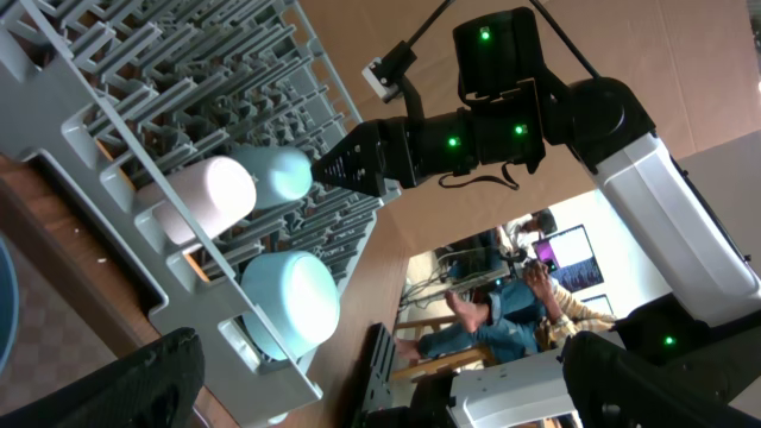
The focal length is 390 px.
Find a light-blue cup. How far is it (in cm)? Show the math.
Pixel: (278, 165)
Edge pixels: (267, 148), (282, 202)
Apparent size = sqrt((282 - 267)**2 + (202 - 148)**2) = 56 px
Real size ~ 6.0 cm
Distance = focal length * real size / apparent size = 390 * 6.0 / 56 = 41.8 cm
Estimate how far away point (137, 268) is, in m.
0.32
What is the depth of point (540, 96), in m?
0.32
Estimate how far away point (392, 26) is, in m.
0.79
